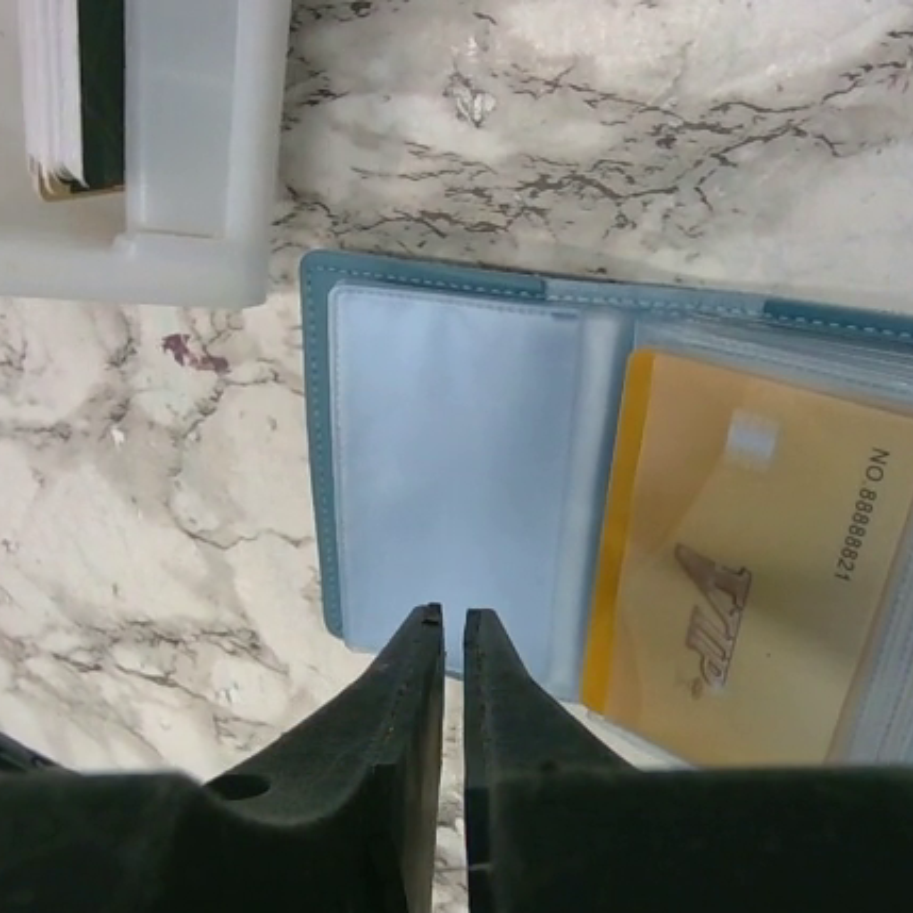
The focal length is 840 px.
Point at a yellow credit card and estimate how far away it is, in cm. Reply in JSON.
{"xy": [762, 494], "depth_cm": 14.8}
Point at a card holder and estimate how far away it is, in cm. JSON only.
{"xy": [465, 388], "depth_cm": 17.4}
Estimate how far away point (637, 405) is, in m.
0.157
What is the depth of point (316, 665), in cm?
26.3
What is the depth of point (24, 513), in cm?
31.1
